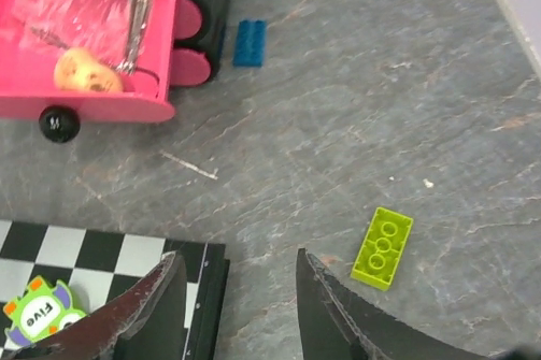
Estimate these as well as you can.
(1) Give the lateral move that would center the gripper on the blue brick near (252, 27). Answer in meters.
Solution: Right 0.010m.
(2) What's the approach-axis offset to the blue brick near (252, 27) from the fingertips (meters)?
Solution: Roughly 0.419m.
